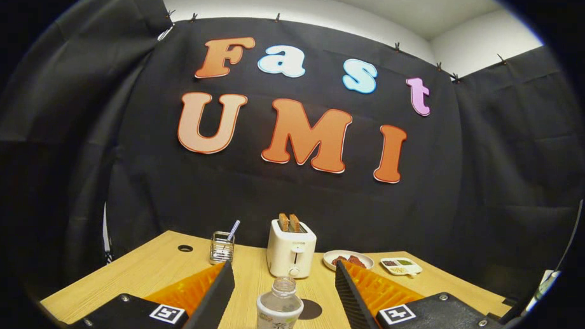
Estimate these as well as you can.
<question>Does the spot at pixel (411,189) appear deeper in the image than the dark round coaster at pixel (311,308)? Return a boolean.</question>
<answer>true</answer>
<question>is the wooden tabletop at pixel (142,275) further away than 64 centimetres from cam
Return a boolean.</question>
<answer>false</answer>
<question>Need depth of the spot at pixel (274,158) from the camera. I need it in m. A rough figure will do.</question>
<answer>0.82 metres or so.</answer>
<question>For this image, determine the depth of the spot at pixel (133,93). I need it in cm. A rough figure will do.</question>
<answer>76 centimetres, roughly.</answer>
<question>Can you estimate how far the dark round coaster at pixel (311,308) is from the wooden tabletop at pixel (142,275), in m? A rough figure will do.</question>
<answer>About 0.43 metres.</answer>
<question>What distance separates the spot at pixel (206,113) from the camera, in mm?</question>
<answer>817 millimetres, roughly.</answer>
